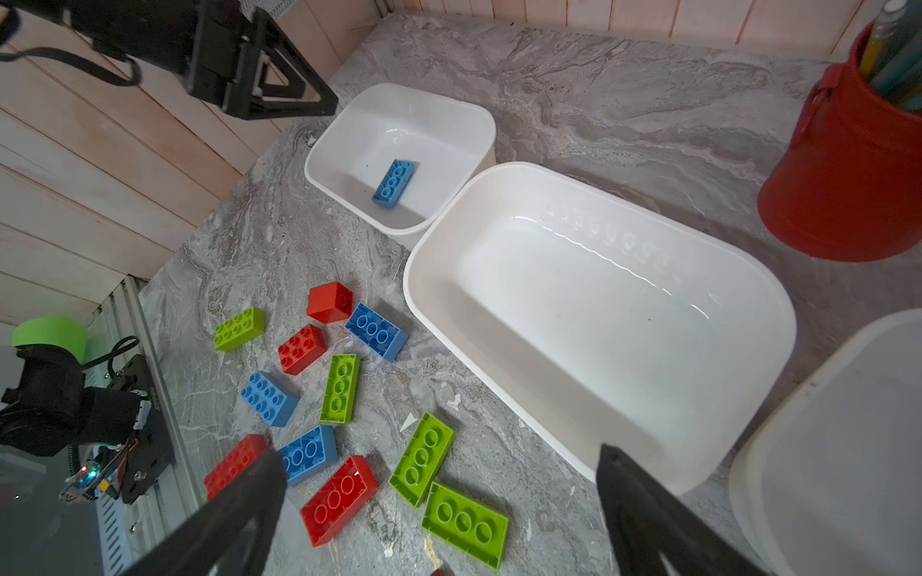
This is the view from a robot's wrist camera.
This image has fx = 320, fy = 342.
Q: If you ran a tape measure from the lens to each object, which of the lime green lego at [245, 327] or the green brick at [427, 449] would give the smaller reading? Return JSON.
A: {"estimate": "the green brick"}
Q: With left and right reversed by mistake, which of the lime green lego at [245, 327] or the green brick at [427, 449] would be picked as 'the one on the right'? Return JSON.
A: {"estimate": "the lime green lego"}
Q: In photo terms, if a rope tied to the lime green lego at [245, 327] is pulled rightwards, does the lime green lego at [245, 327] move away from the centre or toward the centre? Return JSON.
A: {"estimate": "toward the centre"}
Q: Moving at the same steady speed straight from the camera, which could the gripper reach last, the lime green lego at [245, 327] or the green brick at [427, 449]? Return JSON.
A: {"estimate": "the lime green lego"}
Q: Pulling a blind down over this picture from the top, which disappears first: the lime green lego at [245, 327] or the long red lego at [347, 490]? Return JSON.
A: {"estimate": "the lime green lego"}
